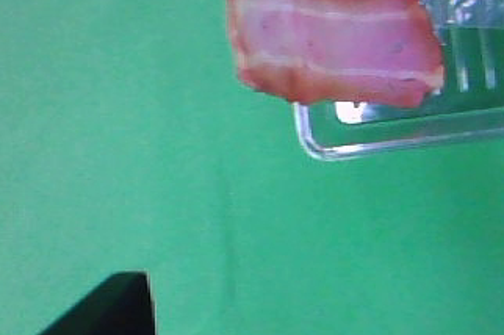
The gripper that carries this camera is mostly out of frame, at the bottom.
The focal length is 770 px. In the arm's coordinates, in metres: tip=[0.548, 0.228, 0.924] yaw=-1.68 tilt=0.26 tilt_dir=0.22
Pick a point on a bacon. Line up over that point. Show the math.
Bacon: at (359, 44)
Where the gripper would land: (379, 145)
Error right in the picture: about -0.009 m
Error up in the picture: about 0.041 m
Picture right, in the arm's axes = (cos(yaw), sin(yaw)) = (cos(-1.68), sin(-1.68)) = (-0.109, -0.994)
Picture up, in the arm's axes = (-sin(yaw), cos(yaw)) = (0.994, -0.109)
Move = error right * picture right + error up * picture up = -0.009 * (-0.109, -0.994) + 0.041 * (0.994, -0.109) = (0.042, 0.004) m
New position = tip + move = (0.548, 0.228) + (0.042, 0.004) = (0.590, 0.232) m
Length of the move = sqrt(0.042^2 + 0.004^2) = 0.042 m
Lined up before moving (within 0.02 m)? 0.042 >= 0.02, so no
